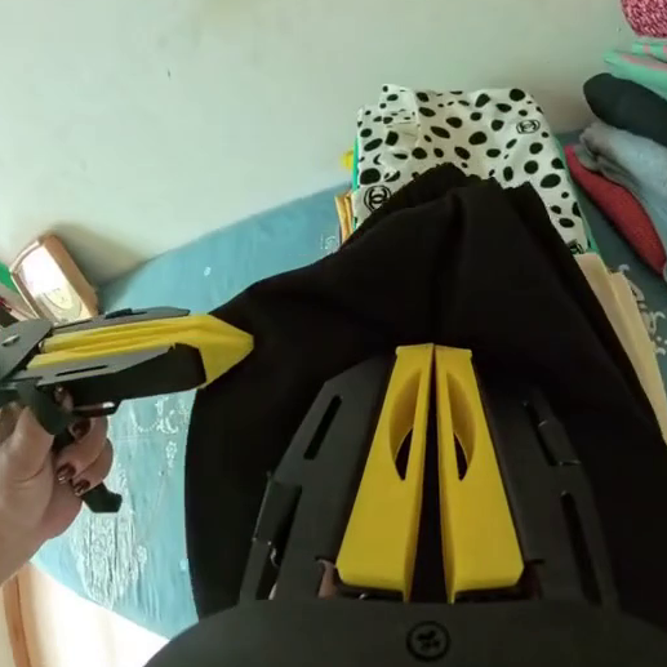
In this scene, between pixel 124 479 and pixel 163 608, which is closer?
pixel 163 608

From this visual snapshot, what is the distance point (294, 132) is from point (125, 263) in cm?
96.2

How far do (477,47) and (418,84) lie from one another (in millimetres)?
161

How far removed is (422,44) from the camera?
0.63 metres

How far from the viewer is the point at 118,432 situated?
1.17 meters

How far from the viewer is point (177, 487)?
0.93m

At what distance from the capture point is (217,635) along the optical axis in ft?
0.15

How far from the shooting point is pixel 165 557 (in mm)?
860

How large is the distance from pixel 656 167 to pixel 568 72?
1.326ft

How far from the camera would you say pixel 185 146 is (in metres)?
0.92

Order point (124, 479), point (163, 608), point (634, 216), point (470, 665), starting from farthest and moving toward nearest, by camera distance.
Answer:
point (124, 479) > point (163, 608) > point (634, 216) > point (470, 665)

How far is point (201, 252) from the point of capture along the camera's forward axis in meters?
1.28

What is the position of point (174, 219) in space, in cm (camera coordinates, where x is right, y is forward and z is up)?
(-55.9, 120.1, 38.8)

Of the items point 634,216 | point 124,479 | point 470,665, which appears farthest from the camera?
point 124,479

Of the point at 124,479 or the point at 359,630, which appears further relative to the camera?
the point at 124,479

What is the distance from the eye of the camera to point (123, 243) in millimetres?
1304

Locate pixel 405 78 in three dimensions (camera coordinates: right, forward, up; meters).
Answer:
(0.129, 0.711, 0.584)

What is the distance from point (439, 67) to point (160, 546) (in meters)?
1.39

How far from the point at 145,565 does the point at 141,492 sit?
0.22 meters

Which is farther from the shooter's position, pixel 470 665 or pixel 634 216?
pixel 634 216

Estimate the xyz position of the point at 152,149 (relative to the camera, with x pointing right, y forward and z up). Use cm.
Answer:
(-53.2, 92.4, 51.3)

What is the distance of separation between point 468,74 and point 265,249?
73.1 cm

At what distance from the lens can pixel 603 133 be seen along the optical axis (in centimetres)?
50.1
